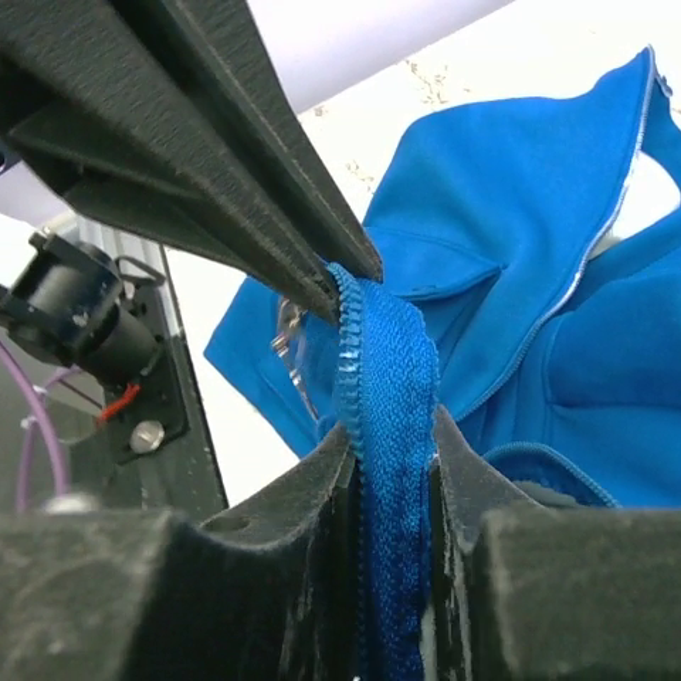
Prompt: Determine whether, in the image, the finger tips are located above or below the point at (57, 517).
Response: In the image, the finger tips are above the point at (57, 517).

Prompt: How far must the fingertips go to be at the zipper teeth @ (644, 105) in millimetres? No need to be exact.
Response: It measures 333 mm.

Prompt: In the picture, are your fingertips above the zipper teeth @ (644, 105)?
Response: No.

